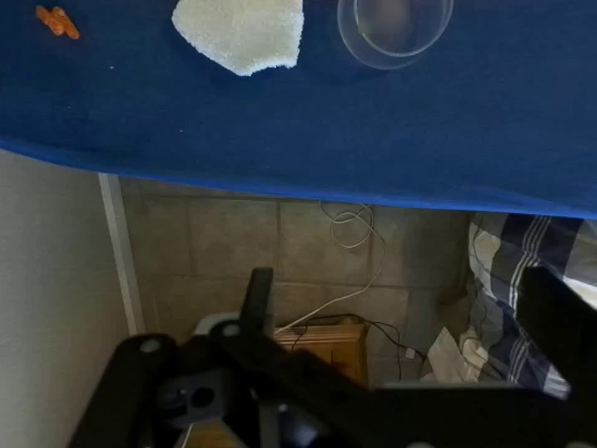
Question: Does the spot at pixel (264,93) sit beyond the 0.3 m mark from the camera? Yes or no?
Answer: yes

Question: Does the spot at pixel (168,127) sit beyond the 0.89 m mark from the camera? Yes or no?
Answer: no

Question: Does the spot at pixel (594,33) sit beyond the 0.18 m mark from the camera? Yes or no?
Answer: yes

Question: Does the spot at pixel (476,185) sit beyond the 0.3 m mark from the camera? Yes or no?
Answer: yes

Question: Does the spot at pixel (543,412) sit beyond the 0.06 m mark from the camera? Yes or no?
Answer: yes

Question: Does the spot at pixel (202,145) sit beyond the 0.2 m mark from the camera? Yes or no?
Answer: yes

Question: What distance separates the spot at pixel (186,155) from the camera? Measure in metres. Digits only.
Answer: 0.496

